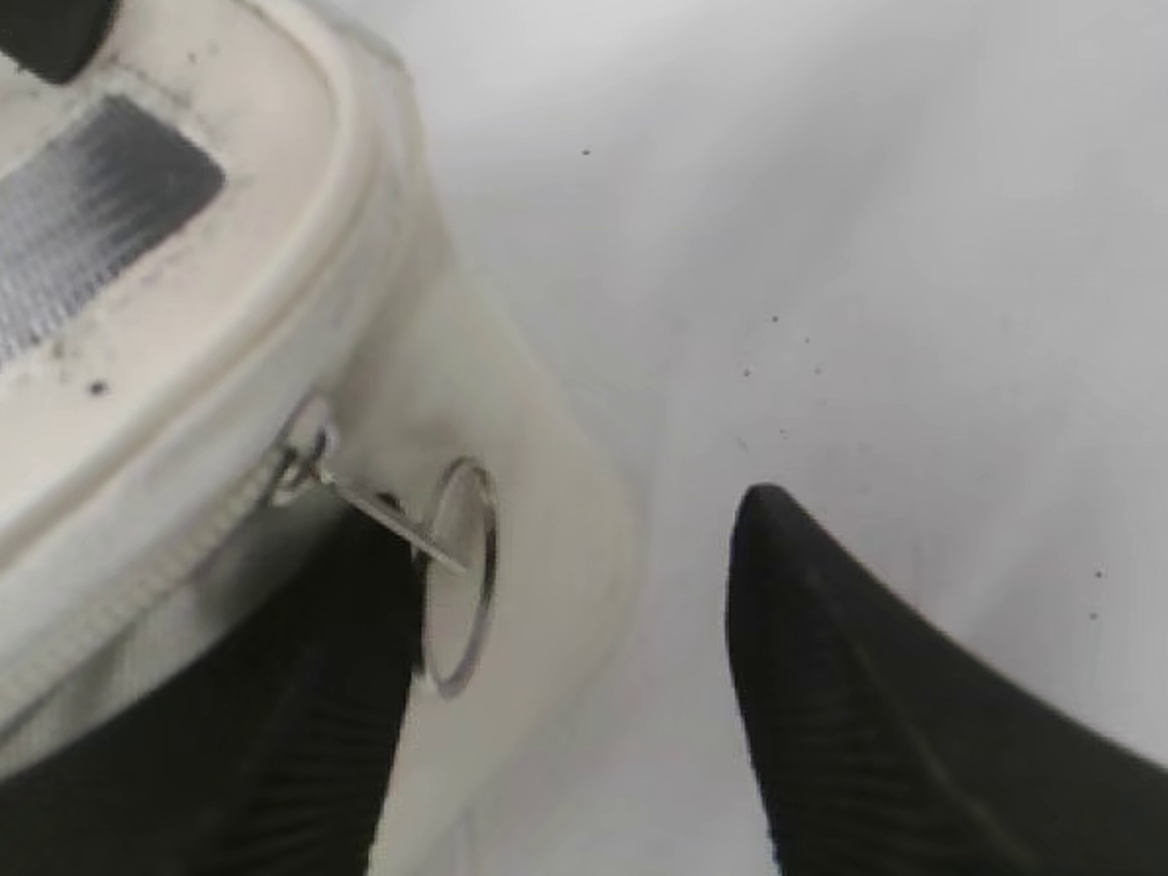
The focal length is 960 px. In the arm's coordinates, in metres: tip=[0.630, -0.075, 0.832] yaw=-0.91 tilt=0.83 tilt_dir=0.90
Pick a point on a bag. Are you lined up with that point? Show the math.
Bag: at (234, 367)
Where the gripper would land, going straight down: (672, 642)
Gap right in the image ≈ -0.015 m
Gap up in the image ≈ 0.009 m
Image right, in the arm's axes = (cos(yaw), sin(yaw)) = (cos(-0.91), sin(-0.91)) = (0.614, -0.790)
Image up, in the arm's axes = (-sin(yaw), cos(yaw)) = (0.790, 0.614)
Move = gap right × image right + gap up × image up = -0.015 × (0.614, -0.790) + 0.009 × (0.790, 0.614) = (-0.002, 0.017) m
New position = tip + move = (0.630, -0.075) + (-0.002, 0.017) = (0.628, -0.058) m
Length of the move = √((-0.002)² + 0.017²) = 0.017 m
Lined up (within 0.02 m)? 0.017 < 0.02, so yes
